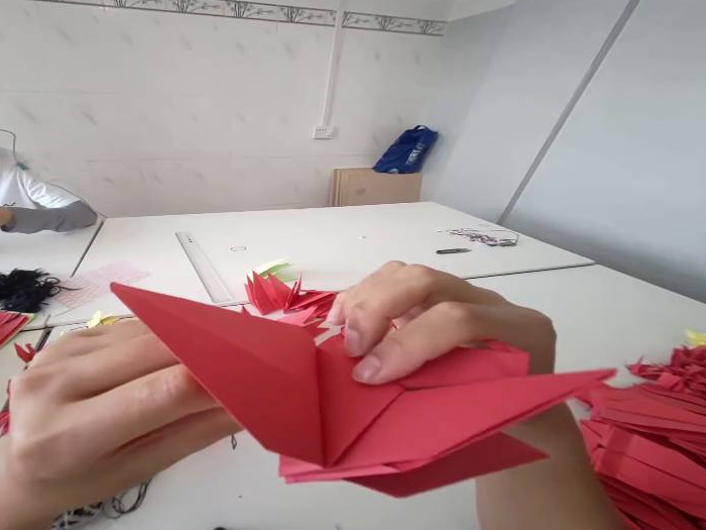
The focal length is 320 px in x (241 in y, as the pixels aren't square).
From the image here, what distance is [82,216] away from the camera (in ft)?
2.434

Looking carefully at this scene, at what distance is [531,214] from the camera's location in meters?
1.748

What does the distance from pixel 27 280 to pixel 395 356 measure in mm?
702

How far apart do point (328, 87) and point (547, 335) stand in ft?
6.950

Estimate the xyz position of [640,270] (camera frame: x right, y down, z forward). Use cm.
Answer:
(100.8, 1.9, 150.3)

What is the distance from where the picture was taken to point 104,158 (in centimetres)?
149.8

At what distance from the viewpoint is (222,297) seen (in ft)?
1.865

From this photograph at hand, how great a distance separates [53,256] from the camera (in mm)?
606

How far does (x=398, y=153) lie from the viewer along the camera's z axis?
2.232 m

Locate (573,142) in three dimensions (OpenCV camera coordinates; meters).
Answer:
(0.817, -0.636, 1.483)

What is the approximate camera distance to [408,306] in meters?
0.135

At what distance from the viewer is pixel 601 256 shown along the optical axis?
161.4cm

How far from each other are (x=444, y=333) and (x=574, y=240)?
1.782 m

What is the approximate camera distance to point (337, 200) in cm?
228.5

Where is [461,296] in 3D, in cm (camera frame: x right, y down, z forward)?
(4.1, 1.7, 14.6)
